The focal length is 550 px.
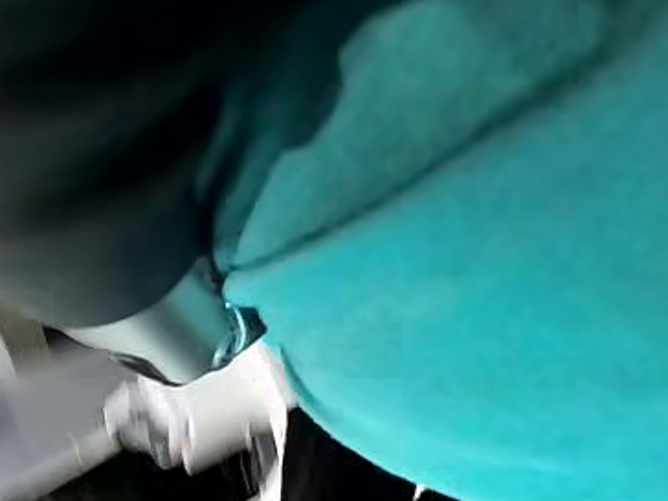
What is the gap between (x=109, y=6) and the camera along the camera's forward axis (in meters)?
0.080

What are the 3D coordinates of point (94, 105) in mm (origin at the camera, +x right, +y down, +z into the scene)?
(-29, -17, 69)

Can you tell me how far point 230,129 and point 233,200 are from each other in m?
0.011

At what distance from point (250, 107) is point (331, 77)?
0.025 metres

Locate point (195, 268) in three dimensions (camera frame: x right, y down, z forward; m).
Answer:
(-0.025, 0.003, 0.099)

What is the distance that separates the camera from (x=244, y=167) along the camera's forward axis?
95 mm

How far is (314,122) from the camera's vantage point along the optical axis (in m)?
0.112

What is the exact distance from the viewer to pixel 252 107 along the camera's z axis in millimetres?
94

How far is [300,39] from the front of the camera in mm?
109

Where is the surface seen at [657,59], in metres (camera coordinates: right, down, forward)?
(0.054, -0.032, 0.098)

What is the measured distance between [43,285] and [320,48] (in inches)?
2.61

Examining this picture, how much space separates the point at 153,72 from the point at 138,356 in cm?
6.0

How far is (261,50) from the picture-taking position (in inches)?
3.95

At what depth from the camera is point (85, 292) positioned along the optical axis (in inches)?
3.62

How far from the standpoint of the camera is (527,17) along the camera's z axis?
0.103 meters

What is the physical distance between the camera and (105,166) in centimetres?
7.5
